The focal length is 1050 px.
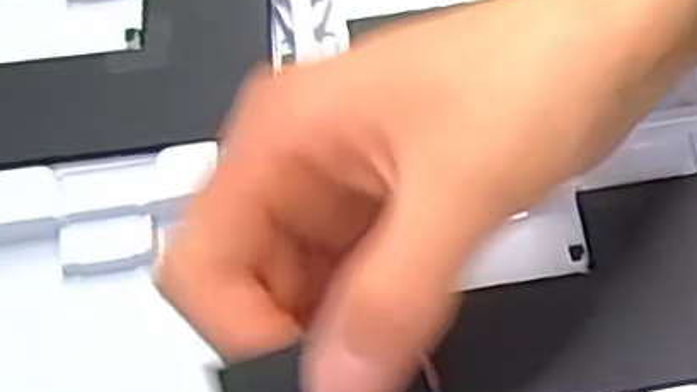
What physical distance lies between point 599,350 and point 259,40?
0.504 feet

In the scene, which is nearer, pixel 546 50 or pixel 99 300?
pixel 546 50

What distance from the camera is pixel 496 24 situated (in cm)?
23.3

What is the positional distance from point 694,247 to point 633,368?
4.3cm

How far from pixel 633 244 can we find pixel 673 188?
2.2 cm

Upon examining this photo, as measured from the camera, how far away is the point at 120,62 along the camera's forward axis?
364 millimetres

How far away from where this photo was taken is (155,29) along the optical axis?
0.369m

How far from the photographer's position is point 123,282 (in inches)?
13.20

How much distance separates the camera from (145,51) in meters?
0.364

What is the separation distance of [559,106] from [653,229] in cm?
11.1

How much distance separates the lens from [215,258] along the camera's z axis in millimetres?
227

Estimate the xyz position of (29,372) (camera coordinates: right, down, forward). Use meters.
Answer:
(-0.093, 0.052, 0.330)

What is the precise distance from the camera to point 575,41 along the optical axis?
0.226 meters

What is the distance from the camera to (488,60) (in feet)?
0.740

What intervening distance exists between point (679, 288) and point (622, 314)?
0.064ft

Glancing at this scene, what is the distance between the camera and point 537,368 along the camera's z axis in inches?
11.86

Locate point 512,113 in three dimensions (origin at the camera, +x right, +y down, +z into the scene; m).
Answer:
(0.034, -0.017, 0.218)

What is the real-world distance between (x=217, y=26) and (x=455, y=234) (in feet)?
0.589

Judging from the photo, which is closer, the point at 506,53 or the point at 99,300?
the point at 506,53

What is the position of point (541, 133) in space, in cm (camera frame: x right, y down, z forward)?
(4.0, -1.3, 21.6)
